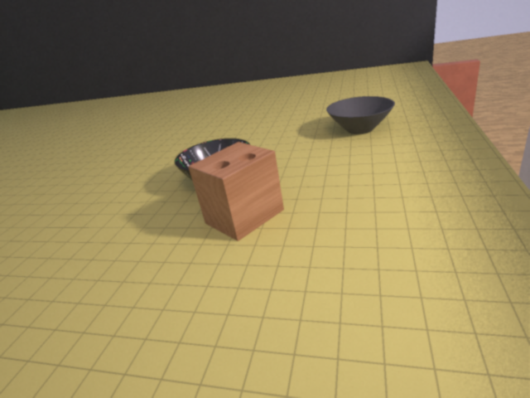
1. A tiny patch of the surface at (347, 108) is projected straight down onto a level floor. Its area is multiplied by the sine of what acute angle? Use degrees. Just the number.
38
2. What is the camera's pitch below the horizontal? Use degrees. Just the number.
30
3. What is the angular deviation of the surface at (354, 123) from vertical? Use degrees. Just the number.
39
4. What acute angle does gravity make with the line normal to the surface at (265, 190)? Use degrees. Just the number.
90
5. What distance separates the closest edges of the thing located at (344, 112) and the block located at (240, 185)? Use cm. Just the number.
17
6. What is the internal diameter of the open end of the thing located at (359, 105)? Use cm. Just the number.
9
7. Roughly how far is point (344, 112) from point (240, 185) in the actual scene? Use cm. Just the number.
29
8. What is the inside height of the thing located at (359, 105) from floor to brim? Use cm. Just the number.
3
